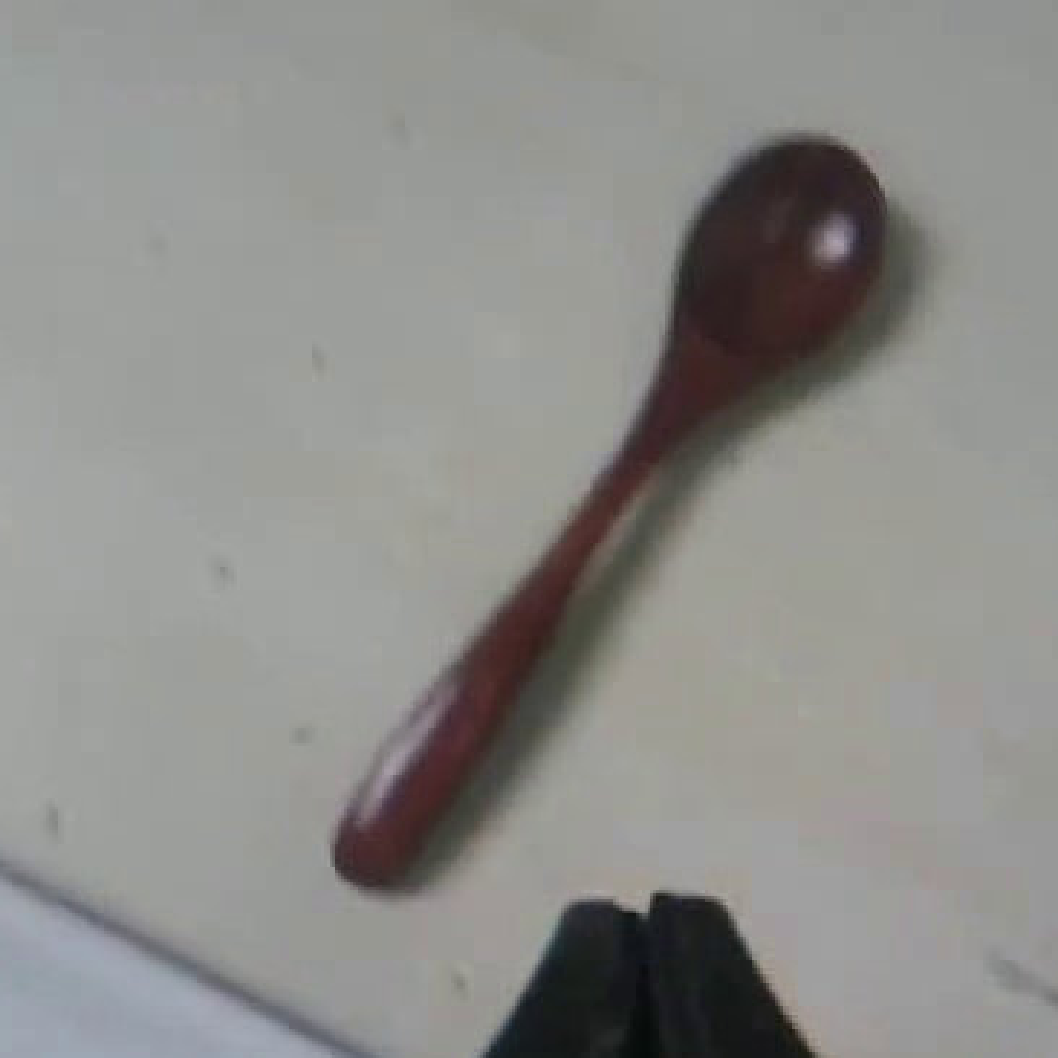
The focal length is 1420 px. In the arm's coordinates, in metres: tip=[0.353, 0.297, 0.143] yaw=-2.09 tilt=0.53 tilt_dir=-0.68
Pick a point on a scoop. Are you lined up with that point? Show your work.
Scoop: pixel (602, 524)
Going straight down, the gripper lands at: (554, 924)
Error right in the image ≈ 0.007 m
Error up in the image ≈ 0.080 m
Image right, in the arm's axes = (cos(yaw), sin(yaw)) = (cos(-2.09), sin(-2.09)) = (-0.496, -0.868)
Image up, in the arm's axes = (-sin(yaw), cos(yaw)) = (0.868, -0.496)
Move = error right × image right + error up × image up = 0.007 × (-0.496, -0.868) + 0.080 × (0.868, -0.496) = (0.066, -0.046) m
Goal = tip + move = (0.353, 0.297) + (0.066, -0.046) = (0.419, 0.251) m
Distance to move = √(0.066² + (-0.046)²) = 0.080 m
Lined up (within 0.02 m)? 0.080 ≥ 0.02, so no
